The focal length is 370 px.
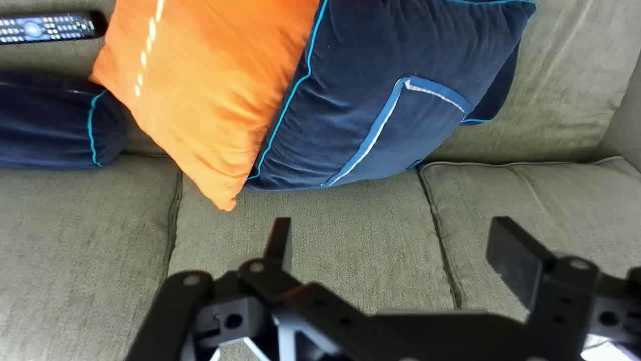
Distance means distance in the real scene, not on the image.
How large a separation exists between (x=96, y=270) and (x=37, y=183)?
223 mm

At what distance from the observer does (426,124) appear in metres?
0.579

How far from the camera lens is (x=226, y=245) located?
2.364 ft

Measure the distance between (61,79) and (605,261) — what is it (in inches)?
45.88

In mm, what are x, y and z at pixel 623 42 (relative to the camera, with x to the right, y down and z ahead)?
(726, -340, 889)

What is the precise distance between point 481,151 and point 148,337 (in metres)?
1.027

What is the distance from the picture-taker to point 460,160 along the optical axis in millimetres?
998

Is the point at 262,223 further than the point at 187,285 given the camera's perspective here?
Yes

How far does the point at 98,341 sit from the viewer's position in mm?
605

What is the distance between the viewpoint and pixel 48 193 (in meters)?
0.699

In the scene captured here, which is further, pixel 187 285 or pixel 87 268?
pixel 87 268

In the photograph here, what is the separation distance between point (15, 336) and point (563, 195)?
44.28 inches

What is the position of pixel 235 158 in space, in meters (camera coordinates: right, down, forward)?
(-0.149, -0.042, 0.628)

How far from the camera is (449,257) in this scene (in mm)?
808

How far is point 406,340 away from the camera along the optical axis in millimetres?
80

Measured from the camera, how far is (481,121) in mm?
792

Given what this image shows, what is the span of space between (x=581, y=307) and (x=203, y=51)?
0.574 m

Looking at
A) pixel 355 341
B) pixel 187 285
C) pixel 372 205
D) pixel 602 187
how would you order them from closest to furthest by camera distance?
pixel 355 341 → pixel 187 285 → pixel 372 205 → pixel 602 187

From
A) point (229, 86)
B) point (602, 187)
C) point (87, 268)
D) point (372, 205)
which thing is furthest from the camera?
point (602, 187)

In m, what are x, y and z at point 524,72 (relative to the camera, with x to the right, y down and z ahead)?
(0.484, -0.266, 0.886)

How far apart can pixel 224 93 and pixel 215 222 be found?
0.287m

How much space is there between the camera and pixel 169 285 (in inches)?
4.12

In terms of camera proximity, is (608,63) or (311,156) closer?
(311,156)
